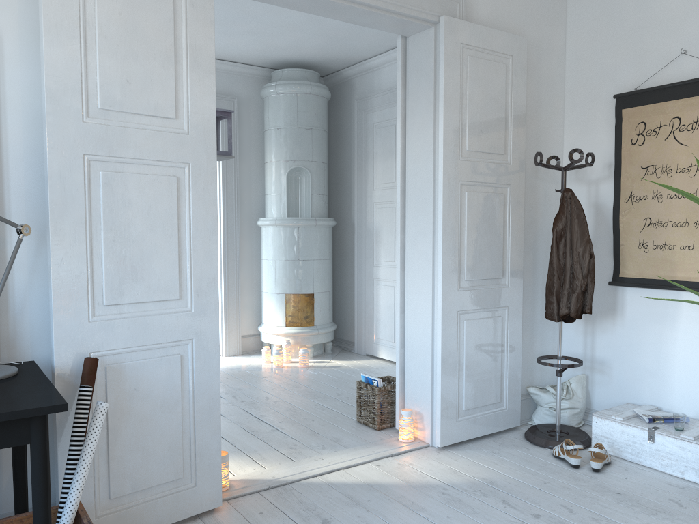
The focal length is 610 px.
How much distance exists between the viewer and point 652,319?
11.5ft

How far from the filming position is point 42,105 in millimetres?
2085

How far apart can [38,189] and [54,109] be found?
12.5 inches

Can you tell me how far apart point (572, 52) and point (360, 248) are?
271 cm

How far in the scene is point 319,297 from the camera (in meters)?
5.76

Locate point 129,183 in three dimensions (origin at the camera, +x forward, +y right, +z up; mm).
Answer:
(2280, -829, 336)

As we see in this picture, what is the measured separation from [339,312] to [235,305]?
1.11m

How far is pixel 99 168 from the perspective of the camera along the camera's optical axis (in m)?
2.21

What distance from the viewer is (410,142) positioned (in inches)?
136

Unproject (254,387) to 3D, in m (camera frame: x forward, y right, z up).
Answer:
(4.70, -0.74, -0.89)

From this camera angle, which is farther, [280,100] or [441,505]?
[280,100]

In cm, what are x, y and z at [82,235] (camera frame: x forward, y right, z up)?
(217, -96, 14)

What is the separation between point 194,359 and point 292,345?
3.32 meters

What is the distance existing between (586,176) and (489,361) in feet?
4.39

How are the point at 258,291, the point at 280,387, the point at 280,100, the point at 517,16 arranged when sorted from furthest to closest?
1. the point at 258,291
2. the point at 280,100
3. the point at 280,387
4. the point at 517,16

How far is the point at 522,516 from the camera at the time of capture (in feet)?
8.45

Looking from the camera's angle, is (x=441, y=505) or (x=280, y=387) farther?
(x=280, y=387)

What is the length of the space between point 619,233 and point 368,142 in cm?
277

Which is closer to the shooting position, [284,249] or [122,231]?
[122,231]

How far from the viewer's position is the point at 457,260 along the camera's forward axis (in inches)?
131

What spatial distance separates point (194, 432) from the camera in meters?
2.53

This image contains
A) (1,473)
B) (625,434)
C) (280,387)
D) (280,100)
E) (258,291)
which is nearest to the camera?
(1,473)

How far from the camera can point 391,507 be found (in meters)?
2.66
